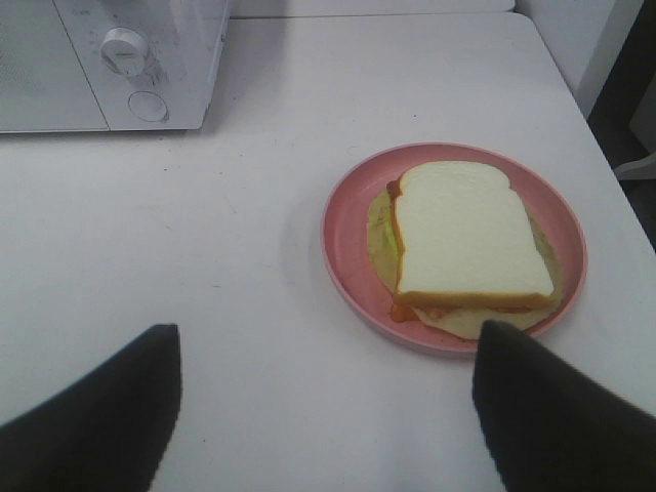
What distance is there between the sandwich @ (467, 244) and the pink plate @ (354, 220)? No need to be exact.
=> ~10 centimetres
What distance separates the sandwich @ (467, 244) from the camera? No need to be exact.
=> ~37 centimetres
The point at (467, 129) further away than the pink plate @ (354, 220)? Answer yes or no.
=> Yes
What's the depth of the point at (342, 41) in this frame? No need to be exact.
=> ~64 centimetres
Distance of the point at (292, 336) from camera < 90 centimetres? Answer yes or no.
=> Yes
